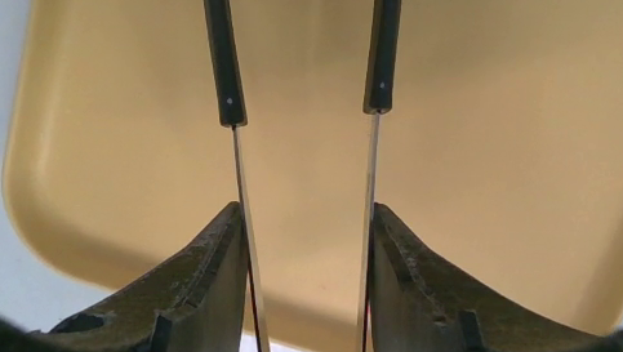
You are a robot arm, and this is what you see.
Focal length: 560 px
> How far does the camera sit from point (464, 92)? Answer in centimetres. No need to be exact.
19cm
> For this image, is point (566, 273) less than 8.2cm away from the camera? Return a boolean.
False
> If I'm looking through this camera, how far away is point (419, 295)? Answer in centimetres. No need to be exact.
9cm
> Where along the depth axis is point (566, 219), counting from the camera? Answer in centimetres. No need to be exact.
20cm
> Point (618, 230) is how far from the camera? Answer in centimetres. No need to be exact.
20cm
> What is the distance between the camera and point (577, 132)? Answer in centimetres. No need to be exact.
19cm
